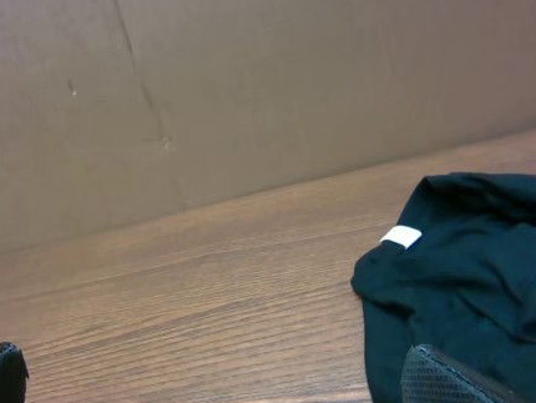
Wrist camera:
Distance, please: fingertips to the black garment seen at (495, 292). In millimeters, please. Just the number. 283
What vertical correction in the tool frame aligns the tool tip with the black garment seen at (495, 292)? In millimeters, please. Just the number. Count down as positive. 98
